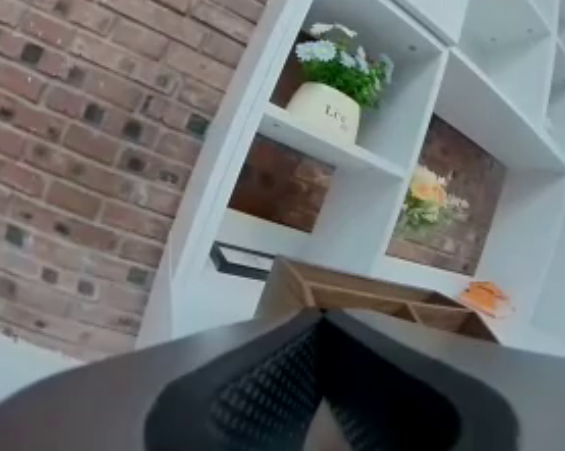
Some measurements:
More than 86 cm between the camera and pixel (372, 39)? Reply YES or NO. NO.
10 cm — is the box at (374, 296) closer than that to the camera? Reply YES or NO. NO.
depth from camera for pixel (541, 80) Approximately 59.3 cm.
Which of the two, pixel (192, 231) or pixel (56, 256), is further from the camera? Pixel (56, 256).
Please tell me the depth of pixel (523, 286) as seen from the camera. Approximately 82.6 cm.
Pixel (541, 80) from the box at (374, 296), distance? Approximately 84.0 cm.
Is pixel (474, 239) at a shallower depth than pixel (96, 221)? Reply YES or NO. NO.
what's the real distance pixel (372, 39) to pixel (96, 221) Approximately 66.6 cm.
